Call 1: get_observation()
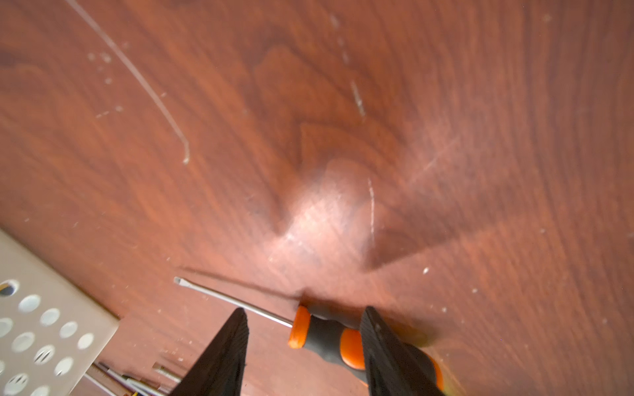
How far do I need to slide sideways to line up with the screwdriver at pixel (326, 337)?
right: 11 mm

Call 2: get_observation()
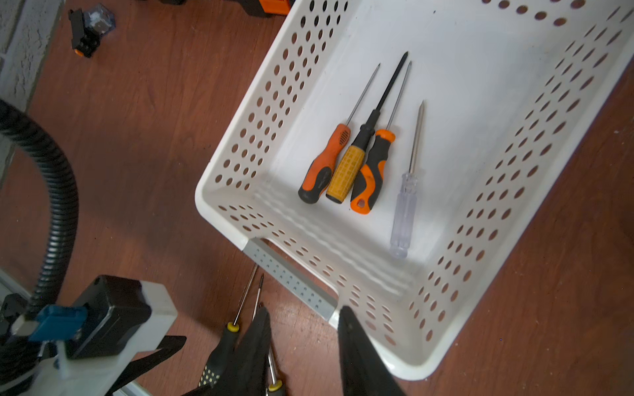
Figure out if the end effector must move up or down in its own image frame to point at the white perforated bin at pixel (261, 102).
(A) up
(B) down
(A)

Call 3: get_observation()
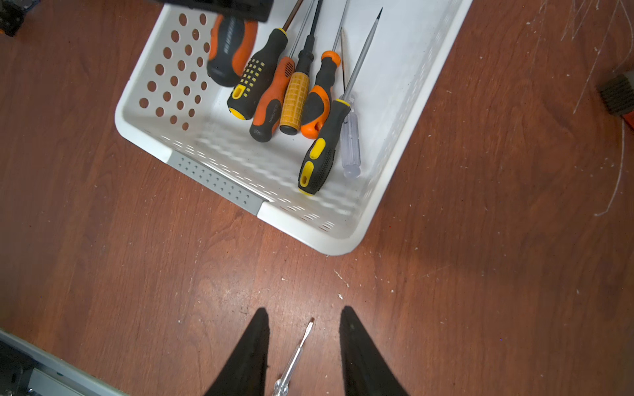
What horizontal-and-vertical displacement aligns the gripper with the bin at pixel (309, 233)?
right: 4 mm / up: 7 mm

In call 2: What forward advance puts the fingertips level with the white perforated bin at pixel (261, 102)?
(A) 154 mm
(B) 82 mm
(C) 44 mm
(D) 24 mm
(A)

